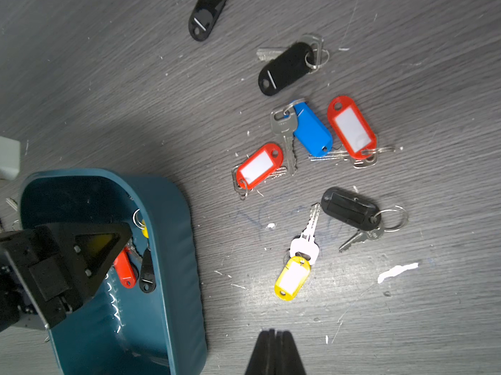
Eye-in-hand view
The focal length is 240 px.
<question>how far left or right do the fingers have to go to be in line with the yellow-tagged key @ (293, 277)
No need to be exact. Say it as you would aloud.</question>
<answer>Nine millimetres right</answer>
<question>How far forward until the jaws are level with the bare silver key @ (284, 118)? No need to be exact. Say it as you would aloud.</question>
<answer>One hundred forty-eight millimetres</answer>
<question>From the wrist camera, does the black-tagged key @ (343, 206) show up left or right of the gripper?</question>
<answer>Right</answer>
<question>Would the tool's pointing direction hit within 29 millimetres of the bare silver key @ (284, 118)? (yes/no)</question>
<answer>No</answer>
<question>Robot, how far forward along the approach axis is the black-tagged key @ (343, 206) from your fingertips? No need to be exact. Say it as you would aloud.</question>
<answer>One hundred fourteen millimetres</answer>
